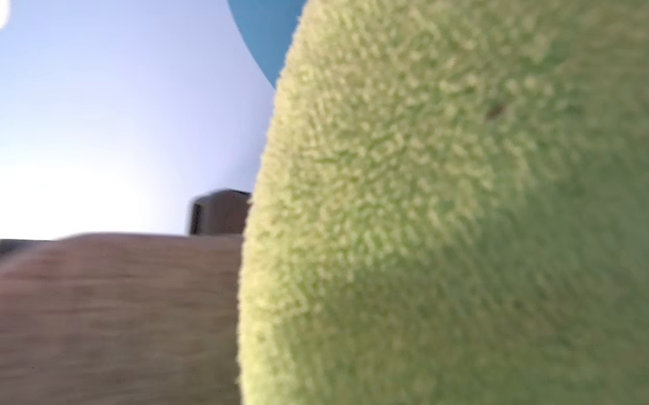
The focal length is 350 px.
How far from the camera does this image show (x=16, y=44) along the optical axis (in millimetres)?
559

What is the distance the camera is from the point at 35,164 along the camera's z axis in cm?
62.0

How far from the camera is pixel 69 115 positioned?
618 millimetres

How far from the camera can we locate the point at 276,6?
690 mm

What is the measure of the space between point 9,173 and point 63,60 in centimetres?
20.2

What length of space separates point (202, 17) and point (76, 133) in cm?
29.8

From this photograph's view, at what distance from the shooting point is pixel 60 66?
58.9 centimetres

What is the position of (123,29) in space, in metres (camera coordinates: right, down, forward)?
(-0.349, -0.282, 0.610)

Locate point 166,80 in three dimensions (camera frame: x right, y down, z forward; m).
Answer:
(-0.297, -0.215, 0.662)

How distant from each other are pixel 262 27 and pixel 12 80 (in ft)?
1.388

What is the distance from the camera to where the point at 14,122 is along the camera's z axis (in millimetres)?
589

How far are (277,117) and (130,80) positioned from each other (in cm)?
69.0

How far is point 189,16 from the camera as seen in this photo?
645mm

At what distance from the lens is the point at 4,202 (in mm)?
620

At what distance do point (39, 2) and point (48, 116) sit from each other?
0.168 metres

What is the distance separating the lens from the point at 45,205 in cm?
64.6

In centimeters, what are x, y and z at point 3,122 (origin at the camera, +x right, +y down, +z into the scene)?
(-52.5, -12.3, 58.5)
